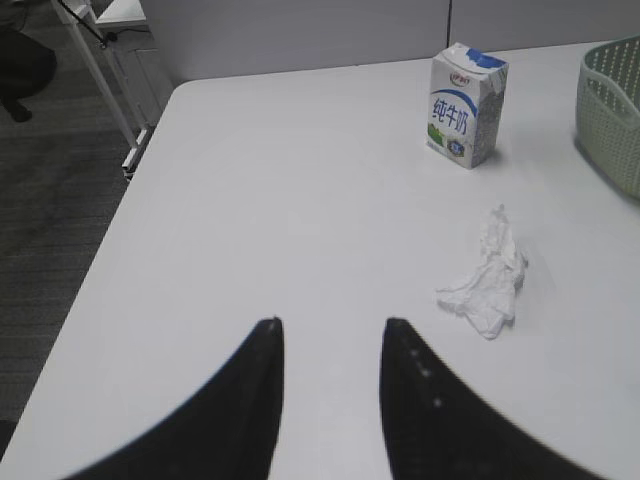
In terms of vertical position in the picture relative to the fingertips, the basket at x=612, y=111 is further up.
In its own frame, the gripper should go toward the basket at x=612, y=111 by 23.6cm right and 1.5cm up.
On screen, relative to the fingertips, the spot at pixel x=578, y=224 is higher.
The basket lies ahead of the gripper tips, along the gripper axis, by 31.8cm.
